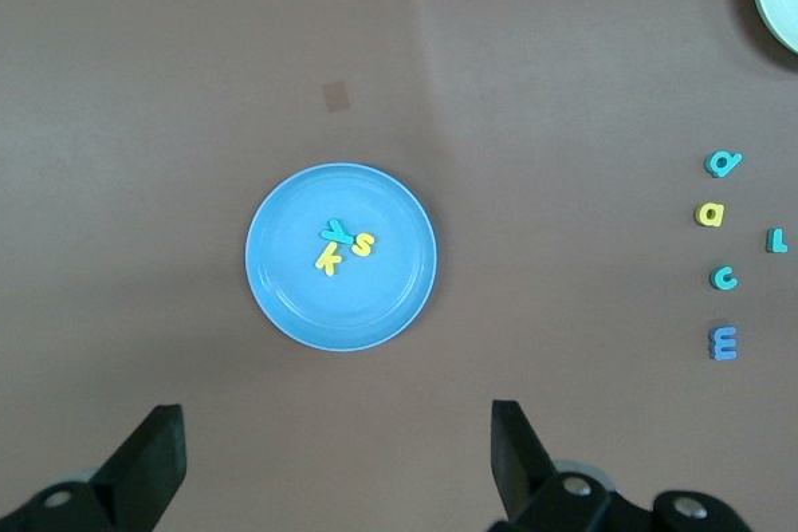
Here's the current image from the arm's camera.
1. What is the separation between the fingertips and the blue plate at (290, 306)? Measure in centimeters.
Looks like 40.1 cm.
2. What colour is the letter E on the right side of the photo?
The letter E is blue.
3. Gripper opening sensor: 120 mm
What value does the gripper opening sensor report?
120 mm
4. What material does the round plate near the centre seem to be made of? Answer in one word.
Plastic
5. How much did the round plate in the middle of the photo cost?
I can't tell the plate's price from the photo.
